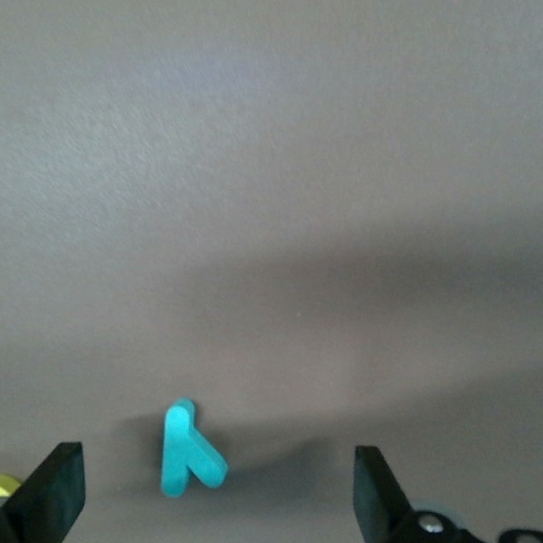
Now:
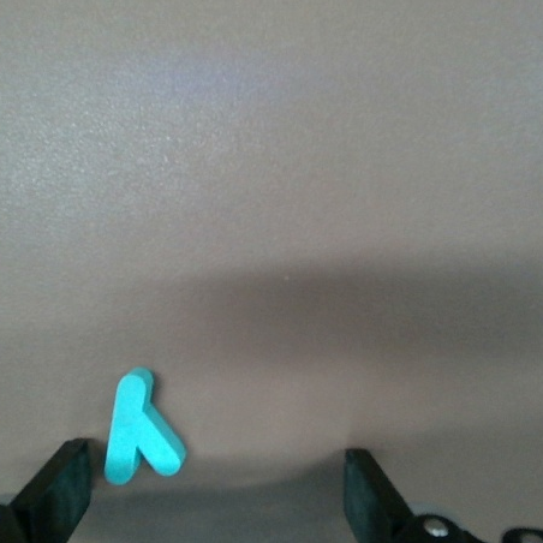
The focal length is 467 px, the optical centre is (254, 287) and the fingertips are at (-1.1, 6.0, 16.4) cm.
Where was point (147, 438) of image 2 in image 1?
[194, 457]
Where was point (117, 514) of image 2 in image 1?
[176, 522]
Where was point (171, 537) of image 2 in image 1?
[222, 537]
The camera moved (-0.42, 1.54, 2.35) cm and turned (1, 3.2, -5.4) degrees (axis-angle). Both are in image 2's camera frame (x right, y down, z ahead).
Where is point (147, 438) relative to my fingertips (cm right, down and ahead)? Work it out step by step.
In image 1: (194, 457)
Lens distortion: small
Corrected for the turn = (194, 457) rotated by (-1, -3.2, 5.4) degrees = (150, 460)
Disparity in y = 460 - 438 = 22 px
Pixels from centre = 460 - 287 = 173 px
Depth = (focal length * move down - pixels from centre * move ahead) / disparity = (467 * 1.54 - 173 * 2.35) / 22 = (719.18 - 406.55) / 22 = 312.63 / 22 = 14.2 cm
Right of the camera = (x - centre x) * depth / focal length = (147 - 254) * 14.2 / 467 = -3.3 cm
Down from the camera = (y - centre y) * depth / focal length = (438 - 287) * 14.2 / 467 = 4.6 cm
From the fingertips = (right, down, depth) - fingertips = (-3.3, 4.6, 14.2) - (-1.1, 6.0, 16.4) = (-2.2, -1.4, -2.2) cm
Would closing now pinch that exact spot? maybe
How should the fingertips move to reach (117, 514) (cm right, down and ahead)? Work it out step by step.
In image 1: (176, 522)
Lens distortion: small, but the parallax is too slight for a reliable depth
Estimated depth: about 14.9 cm
Right of the camera = (x - centre x) * depth / focal length = (117 - 254) * 14.9 / 467 = -4.4 cm
Down from the camera = (y - centre y) * depth / focal length = (514 - 287) * 14.9 / 467 = 7.2 cm
From the fingertips = (right, down, depth) - fingertips = (-4.4, 7.2, 14.9) - (-1.1, 6.0, 16.4) = (-3.3, 1.2, -1.5) cm
Would closing now pinch that exact spot? maybe
